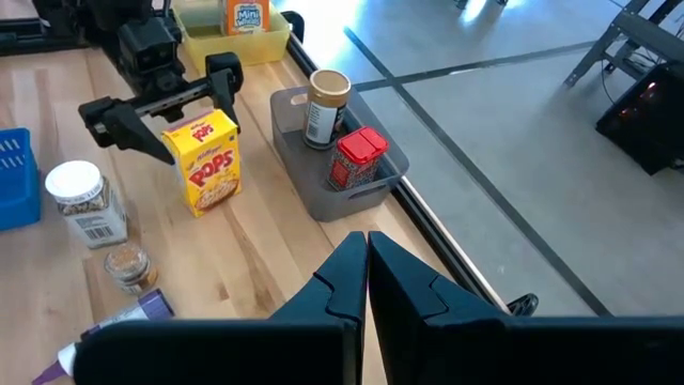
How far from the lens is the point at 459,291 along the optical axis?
6.8 centimetres

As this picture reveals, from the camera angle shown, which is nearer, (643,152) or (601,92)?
(643,152)

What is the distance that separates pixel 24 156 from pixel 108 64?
25.1 cm

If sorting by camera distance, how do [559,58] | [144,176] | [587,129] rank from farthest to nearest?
[559,58], [587,129], [144,176]

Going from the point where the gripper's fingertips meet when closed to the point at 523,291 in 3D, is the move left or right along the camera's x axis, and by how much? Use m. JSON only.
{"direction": "right", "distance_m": 0.785}

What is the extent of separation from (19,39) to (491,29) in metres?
3.252

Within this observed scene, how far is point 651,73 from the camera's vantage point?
201.2cm

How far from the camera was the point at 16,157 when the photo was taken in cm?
41.1

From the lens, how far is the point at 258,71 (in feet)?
2.137

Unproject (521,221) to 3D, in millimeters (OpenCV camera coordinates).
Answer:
(909, 150, 1736)

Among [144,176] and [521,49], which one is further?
[521,49]

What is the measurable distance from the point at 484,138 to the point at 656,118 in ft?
3.388

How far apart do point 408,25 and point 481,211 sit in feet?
5.757

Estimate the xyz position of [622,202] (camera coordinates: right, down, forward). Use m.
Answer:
(1.626, 0.062, 1.978)

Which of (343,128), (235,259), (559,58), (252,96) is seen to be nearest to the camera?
(235,259)

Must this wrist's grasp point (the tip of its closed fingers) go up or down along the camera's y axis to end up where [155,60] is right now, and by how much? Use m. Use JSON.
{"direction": "up", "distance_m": 0.160}

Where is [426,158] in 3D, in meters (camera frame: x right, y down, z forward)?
(0.468, -0.178, 1.872)

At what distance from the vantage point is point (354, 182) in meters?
0.482

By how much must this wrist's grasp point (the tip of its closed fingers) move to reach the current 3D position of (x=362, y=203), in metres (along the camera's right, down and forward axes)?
(0.021, -0.002, 0.375)

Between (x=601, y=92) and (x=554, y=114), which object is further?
(x=601, y=92)

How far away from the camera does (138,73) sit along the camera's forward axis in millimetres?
376

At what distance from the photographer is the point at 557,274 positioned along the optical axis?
1.587 meters

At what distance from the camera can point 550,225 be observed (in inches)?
69.34

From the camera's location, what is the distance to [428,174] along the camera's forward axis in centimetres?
180.1

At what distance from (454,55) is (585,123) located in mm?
1026

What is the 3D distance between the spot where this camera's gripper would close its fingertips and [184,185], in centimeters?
33.7
